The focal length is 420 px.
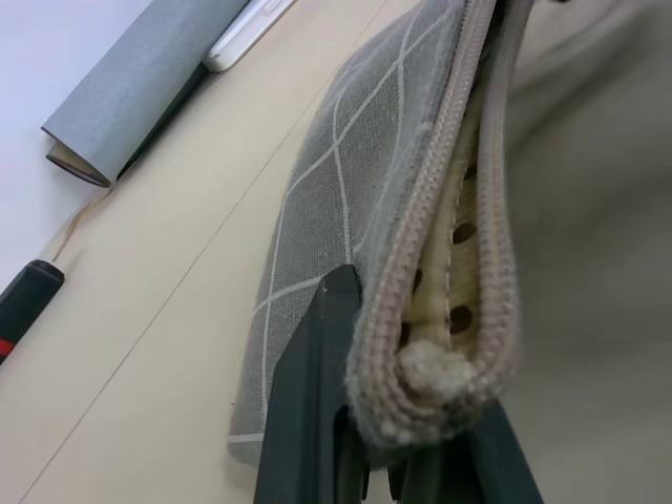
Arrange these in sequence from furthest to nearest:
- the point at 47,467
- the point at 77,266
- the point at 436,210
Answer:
the point at 77,266, the point at 47,467, the point at 436,210

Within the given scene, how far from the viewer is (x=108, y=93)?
20.05 inches

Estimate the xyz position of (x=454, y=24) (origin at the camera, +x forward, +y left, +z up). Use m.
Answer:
(0.079, -0.023, 0.045)

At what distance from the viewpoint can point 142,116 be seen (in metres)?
0.529

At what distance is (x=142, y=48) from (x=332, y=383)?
0.587 m

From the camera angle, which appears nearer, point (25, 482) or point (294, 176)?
point (294, 176)

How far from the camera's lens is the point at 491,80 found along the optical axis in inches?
2.91

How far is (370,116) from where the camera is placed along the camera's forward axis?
0.375ft

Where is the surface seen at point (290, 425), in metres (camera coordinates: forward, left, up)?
(0.060, 0.006, -0.025)

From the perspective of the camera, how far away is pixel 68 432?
235 millimetres

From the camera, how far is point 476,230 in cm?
6.2

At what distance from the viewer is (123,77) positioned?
20.18 inches

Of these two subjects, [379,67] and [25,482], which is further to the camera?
[25,482]

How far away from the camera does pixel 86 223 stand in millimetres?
554

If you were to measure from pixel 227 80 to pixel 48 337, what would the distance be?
1.285ft

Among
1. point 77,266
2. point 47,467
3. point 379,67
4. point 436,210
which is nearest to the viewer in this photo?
point 436,210

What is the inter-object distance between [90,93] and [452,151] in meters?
0.578

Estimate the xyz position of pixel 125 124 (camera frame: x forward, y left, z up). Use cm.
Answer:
(51.8, 26.3, 16.4)

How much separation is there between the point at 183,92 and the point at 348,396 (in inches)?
24.72

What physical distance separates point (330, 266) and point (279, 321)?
0.082ft

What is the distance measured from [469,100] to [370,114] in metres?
0.045

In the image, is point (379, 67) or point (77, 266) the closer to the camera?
point (379, 67)

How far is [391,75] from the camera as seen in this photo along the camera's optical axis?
11.0 cm
